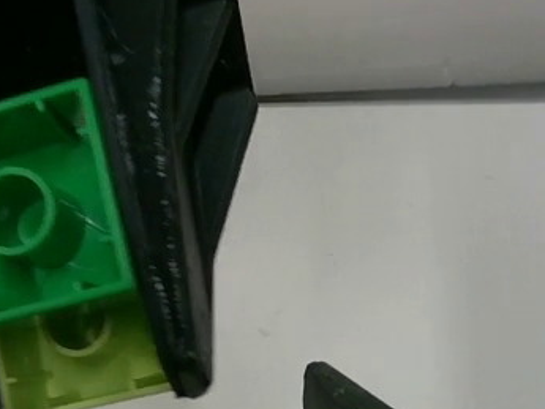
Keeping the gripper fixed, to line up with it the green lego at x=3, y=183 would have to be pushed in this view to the right.
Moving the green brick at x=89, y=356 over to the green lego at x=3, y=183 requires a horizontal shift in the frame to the left.
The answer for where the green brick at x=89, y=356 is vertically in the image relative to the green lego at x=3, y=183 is down.
